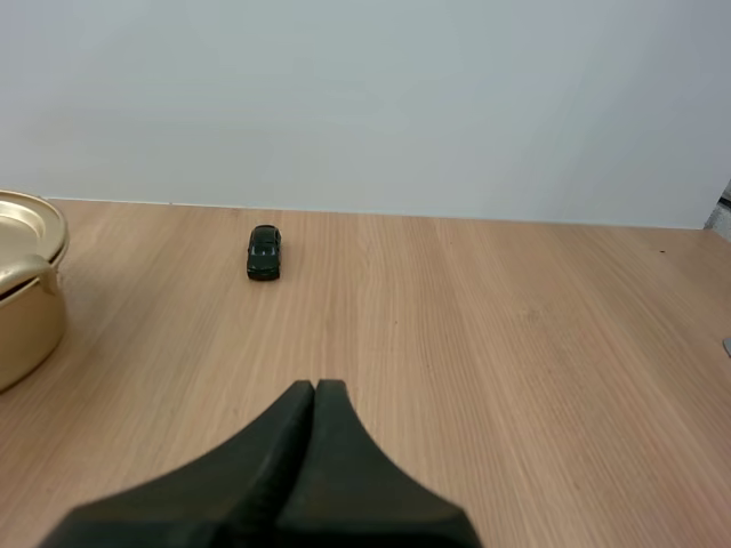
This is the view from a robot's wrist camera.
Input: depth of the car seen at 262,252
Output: 37.7 cm
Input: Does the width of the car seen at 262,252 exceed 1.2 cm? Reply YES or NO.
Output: YES
